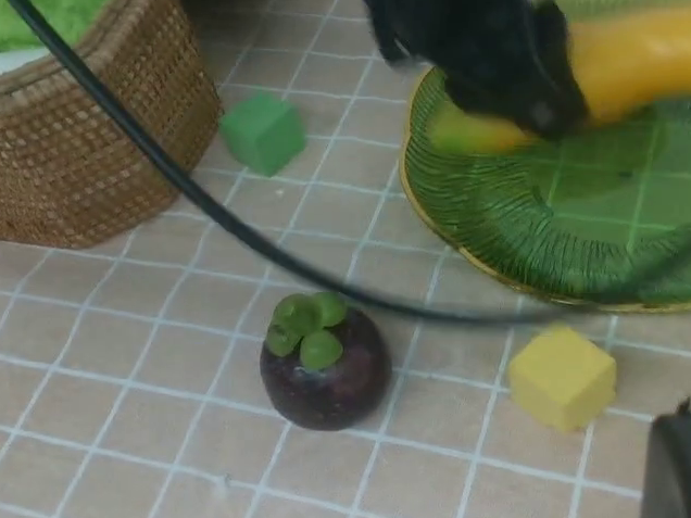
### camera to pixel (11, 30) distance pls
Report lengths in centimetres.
I'd estimate 68.7 cm.

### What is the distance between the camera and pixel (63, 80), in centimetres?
That's 51.5 cm.

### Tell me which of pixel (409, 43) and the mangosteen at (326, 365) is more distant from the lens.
That's the mangosteen at (326, 365).

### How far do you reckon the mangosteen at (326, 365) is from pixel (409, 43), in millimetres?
That's roughly 154 mm.

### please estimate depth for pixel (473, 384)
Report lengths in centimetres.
Estimated at 49.1 cm.

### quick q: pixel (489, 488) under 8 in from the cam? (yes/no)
No.

